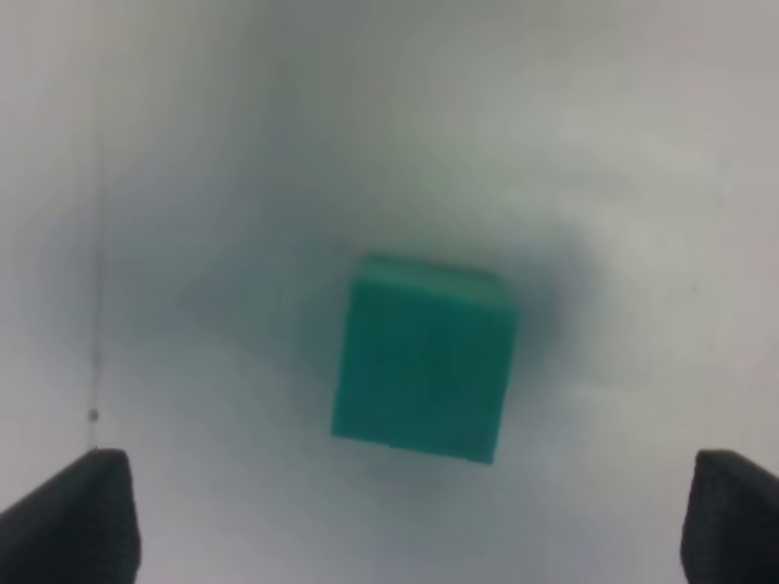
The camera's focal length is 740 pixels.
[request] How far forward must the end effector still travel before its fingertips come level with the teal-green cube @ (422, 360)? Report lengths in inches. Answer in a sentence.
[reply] Moving straight along its axis, the tool tip reaches the level of the teal-green cube @ (422, 360) after 2.4 inches.
